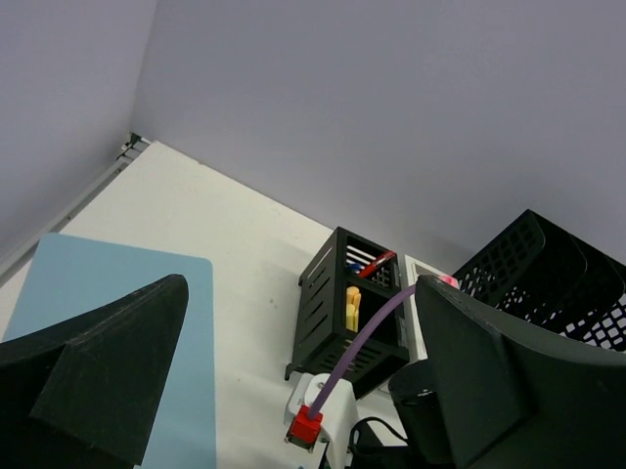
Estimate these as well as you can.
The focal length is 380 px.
Q1. From the camera's perspective, should a hand pushing the red pen at (387, 254) sideways away from the gripper start on its right or left side?
A1. Left

Q2. If the camera image were mistakenly flipped horizontally, would the red pen at (387, 254) appear to the right or left of the gripper?
A2. Left

